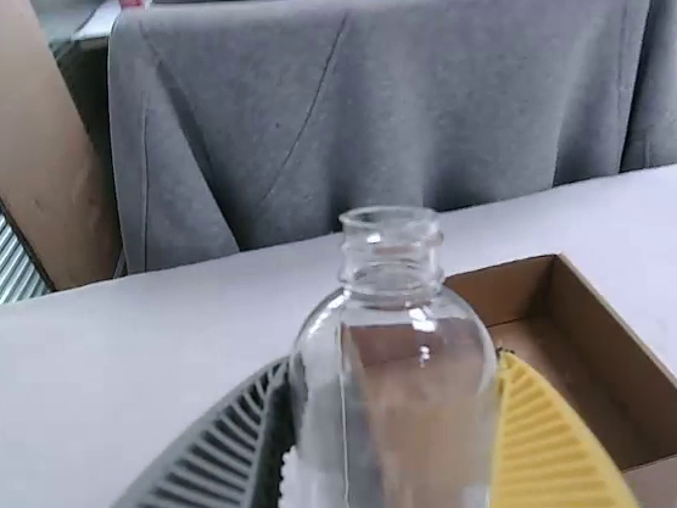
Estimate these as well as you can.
estimated 3D distance, the box seen at [588, 351] to the point at [585, 377]:
1.7 cm
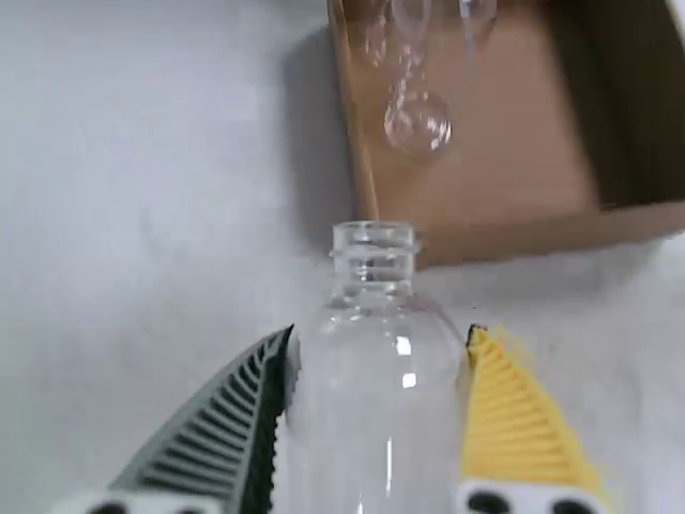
estimated 3D distance, the uncapped bottle seen at [371, 397] to the point at [197, 100]:
21.9 cm
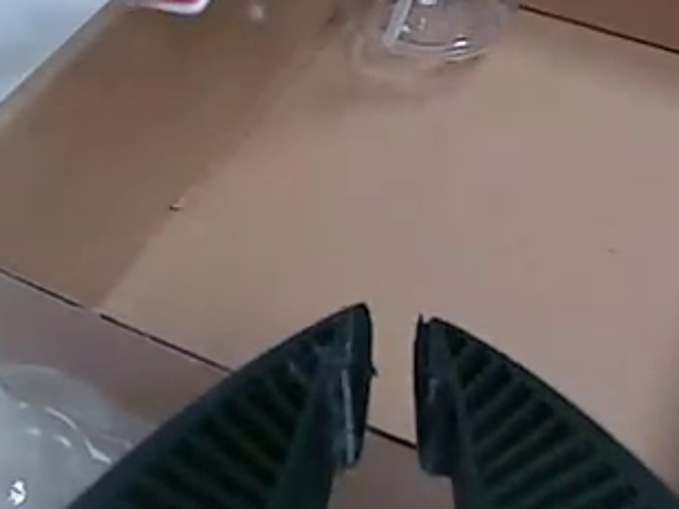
estimated 3D distance, the point at [113, 276] to the box floor seen at [594, 223]:
11.6 cm
